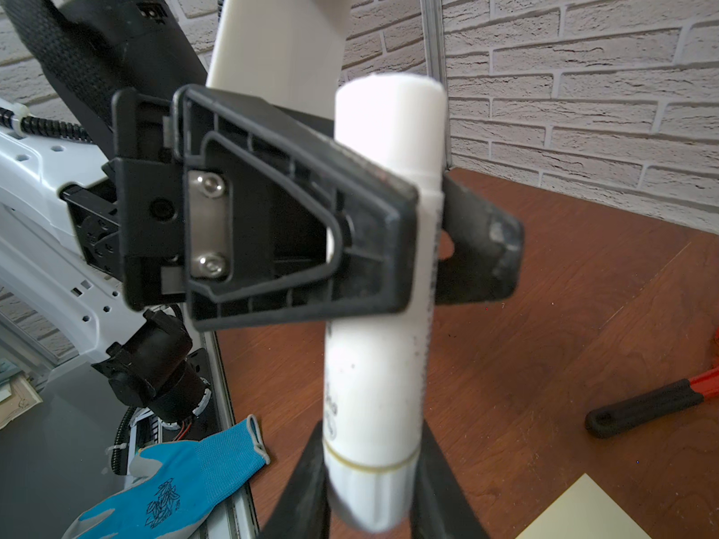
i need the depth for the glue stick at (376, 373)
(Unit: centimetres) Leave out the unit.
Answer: 5.9
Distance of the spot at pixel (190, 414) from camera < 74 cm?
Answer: Yes.
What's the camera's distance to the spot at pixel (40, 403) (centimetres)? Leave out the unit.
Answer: 53.0
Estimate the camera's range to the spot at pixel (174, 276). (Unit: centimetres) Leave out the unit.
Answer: 10.4
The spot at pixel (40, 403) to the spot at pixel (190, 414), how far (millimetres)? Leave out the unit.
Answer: 327
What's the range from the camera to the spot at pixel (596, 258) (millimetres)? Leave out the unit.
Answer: 458
